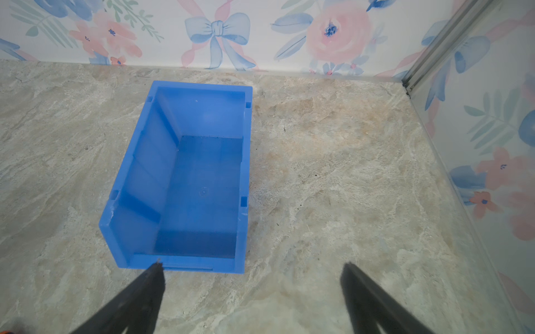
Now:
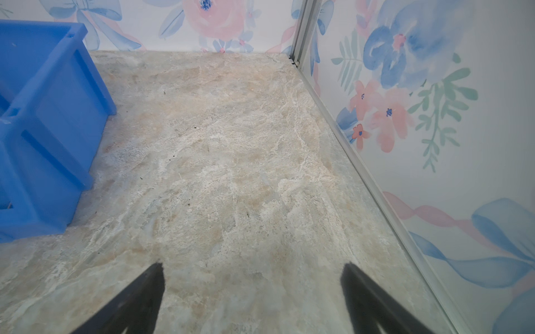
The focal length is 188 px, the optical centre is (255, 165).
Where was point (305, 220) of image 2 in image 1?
[424, 300]
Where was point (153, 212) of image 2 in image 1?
[291, 260]
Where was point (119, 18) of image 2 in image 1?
[245, 43]
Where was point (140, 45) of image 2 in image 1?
[254, 65]
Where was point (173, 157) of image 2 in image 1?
[300, 206]
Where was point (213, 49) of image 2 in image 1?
[321, 71]
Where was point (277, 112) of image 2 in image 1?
[393, 165]
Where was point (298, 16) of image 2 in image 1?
[430, 42]
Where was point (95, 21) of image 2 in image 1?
[223, 45]
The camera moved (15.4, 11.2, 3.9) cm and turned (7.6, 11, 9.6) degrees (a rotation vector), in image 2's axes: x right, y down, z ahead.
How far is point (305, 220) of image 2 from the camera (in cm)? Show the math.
Match in image 1: (424, 300)
Lens distortion: small, but non-square pixels can throw off triangulation
Depth ~ 25.2 cm
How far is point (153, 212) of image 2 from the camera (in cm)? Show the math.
Match in image 1: (291, 260)
Lens distortion: small, but non-square pixels can throw off triangulation
Depth ~ 23.5 cm
